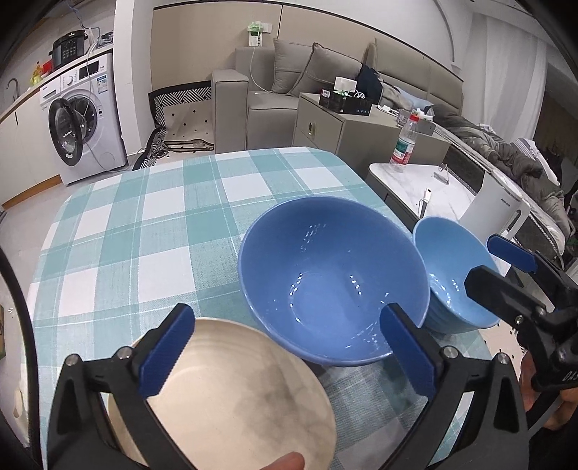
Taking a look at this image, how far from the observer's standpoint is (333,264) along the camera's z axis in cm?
24.8

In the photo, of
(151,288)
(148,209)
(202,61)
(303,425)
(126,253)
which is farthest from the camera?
(202,61)

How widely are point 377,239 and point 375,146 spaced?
689mm

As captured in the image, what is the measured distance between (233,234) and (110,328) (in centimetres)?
21.1

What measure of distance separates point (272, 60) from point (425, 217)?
5.677 ft

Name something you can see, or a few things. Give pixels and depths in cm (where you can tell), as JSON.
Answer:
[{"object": "white appliance", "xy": [495, 209]}, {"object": "large dark blue bowl", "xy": [332, 278], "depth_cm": 24.5}, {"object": "checked tablecloth", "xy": [162, 216], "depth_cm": 31.2}, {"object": "cream plate", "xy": [235, 397], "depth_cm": 15.8}, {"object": "smaller light blue bowl", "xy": [451, 271], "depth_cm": 26.3}]

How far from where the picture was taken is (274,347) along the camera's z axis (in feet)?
0.556

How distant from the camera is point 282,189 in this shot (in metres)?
0.390

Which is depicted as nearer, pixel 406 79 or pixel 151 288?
pixel 151 288

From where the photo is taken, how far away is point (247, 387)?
0.165 metres

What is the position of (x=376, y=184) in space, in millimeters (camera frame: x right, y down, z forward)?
(293, -184, 674)

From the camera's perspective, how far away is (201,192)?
361mm

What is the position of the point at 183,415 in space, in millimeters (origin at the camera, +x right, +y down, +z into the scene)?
(-94, 158, 137)

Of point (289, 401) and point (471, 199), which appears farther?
point (471, 199)

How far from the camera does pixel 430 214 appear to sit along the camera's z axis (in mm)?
567

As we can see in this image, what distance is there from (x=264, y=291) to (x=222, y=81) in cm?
114.1

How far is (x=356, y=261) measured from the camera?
0.241m

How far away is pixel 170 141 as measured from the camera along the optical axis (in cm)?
142.6
